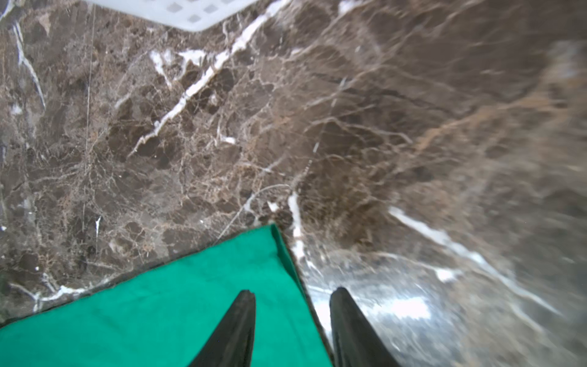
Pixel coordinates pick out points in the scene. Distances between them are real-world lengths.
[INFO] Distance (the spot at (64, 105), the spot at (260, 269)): 8.0in
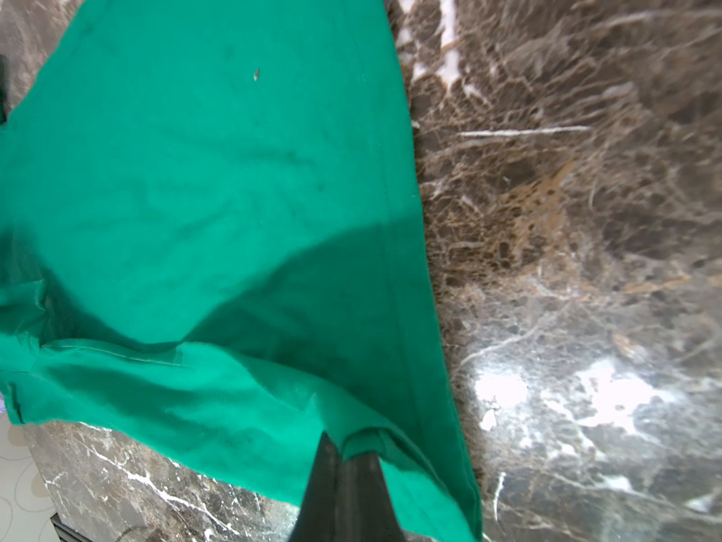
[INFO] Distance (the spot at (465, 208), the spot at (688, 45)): 2.8in
